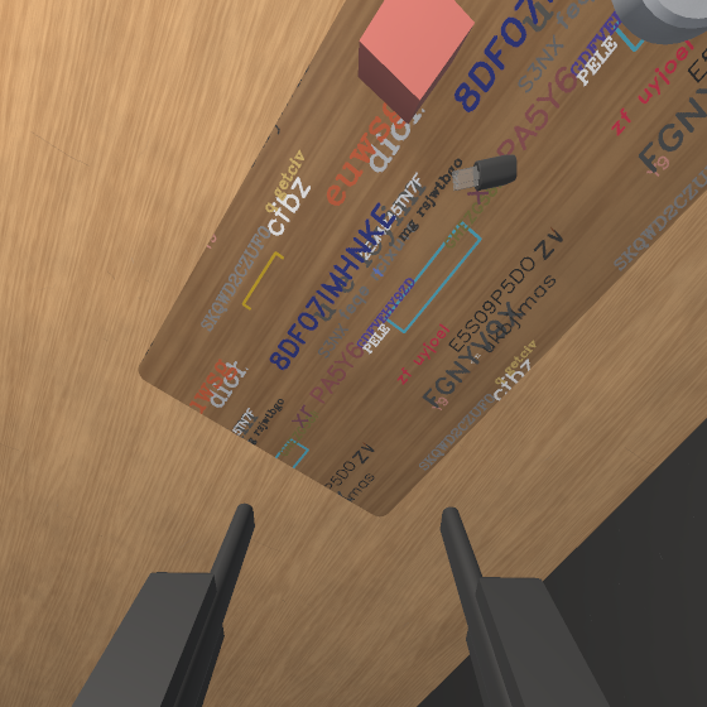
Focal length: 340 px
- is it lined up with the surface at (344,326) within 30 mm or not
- Yes
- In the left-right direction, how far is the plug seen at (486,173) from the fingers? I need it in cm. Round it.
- Right by 9 cm
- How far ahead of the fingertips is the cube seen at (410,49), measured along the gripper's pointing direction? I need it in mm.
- 131 mm
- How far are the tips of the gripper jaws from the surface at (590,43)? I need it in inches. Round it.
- 12 in
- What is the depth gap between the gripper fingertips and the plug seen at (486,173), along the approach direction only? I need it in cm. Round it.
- 16 cm
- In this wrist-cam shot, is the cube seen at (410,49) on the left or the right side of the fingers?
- Right
